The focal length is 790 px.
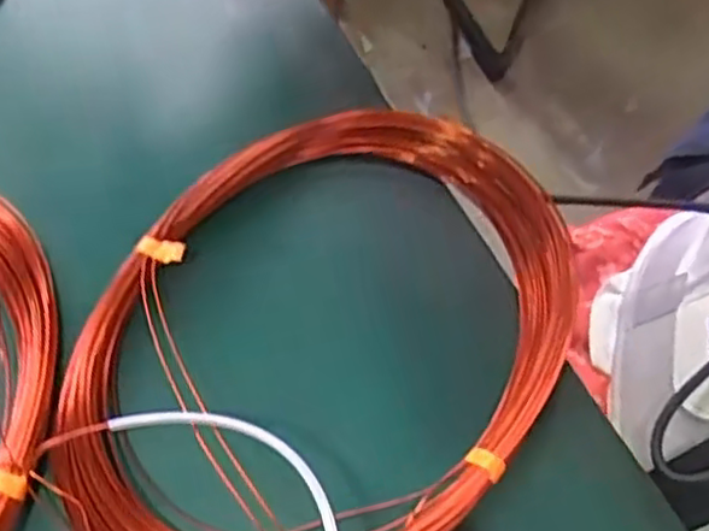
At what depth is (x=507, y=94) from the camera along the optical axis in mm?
1358

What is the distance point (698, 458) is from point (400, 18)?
114.2cm

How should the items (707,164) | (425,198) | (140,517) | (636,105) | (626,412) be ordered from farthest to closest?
(636,105) → (707,164) → (626,412) → (425,198) → (140,517)

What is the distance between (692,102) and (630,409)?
1.292 metres

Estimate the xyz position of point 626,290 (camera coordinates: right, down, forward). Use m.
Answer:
(0.148, 0.016, 0.442)

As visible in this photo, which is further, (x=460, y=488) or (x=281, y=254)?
(x=281, y=254)

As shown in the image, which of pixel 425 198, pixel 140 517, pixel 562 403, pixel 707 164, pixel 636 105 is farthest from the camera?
pixel 636 105

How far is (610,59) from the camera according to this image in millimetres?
1500

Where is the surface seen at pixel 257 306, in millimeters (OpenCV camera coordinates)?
(-39, 17, 312)

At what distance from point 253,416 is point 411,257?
8.9cm

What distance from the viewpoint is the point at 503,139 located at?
4.046ft

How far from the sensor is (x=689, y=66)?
155.8 centimetres

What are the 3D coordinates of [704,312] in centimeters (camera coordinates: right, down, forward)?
(16.0, 2.3, 37.2)

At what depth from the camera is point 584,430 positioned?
288 mm

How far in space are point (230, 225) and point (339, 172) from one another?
0.163 feet

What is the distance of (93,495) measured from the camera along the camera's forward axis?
256mm

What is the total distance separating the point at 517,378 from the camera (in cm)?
28.9

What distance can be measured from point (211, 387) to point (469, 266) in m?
0.112

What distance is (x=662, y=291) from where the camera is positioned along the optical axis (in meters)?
0.417

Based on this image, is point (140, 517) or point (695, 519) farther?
point (695, 519)

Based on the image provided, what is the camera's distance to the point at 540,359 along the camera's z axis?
0.291 metres

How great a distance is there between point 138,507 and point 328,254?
12.2 cm
